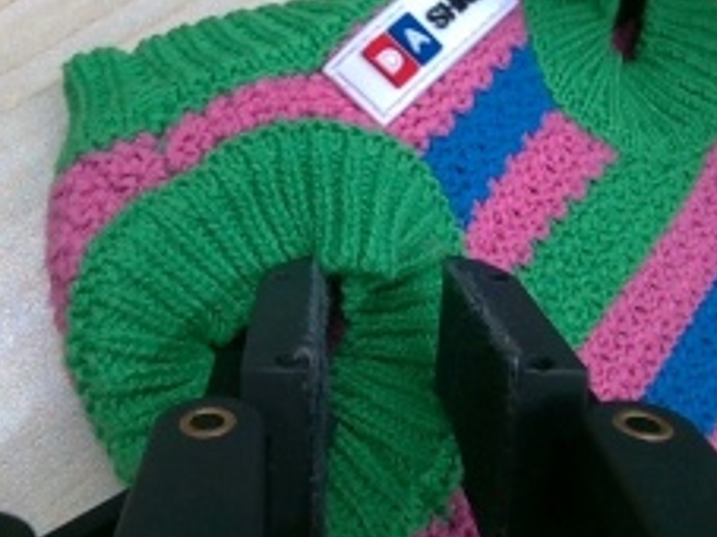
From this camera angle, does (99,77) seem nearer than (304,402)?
No

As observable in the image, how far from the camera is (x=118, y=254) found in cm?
8.3

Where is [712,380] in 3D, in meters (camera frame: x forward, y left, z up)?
(0.112, -0.056, -0.018)

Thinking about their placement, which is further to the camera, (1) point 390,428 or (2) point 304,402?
(1) point 390,428

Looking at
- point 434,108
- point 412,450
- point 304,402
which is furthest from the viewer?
point 434,108

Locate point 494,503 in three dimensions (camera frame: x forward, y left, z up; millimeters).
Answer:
(75, -15, -26)

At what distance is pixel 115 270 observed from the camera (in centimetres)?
8.3

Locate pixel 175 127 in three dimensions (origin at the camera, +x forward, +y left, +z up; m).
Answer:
(0.090, 0.024, 0.019)

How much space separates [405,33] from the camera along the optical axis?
114 mm

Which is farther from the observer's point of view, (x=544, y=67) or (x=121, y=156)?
(x=544, y=67)

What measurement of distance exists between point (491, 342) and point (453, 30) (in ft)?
0.218

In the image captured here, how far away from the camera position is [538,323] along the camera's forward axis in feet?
0.258

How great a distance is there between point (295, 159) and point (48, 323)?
0.158 feet

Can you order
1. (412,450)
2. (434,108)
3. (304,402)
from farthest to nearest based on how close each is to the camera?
1. (434,108)
2. (412,450)
3. (304,402)

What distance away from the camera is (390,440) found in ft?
0.294

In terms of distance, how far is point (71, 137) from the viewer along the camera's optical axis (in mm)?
90

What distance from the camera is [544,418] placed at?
71 millimetres

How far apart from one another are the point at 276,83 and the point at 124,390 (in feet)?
0.149

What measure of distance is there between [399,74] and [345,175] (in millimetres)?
28

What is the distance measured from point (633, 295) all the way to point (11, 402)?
0.098 m

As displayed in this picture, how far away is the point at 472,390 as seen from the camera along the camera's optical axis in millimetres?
81

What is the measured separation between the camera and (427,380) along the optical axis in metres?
0.095

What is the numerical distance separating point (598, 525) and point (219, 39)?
79mm
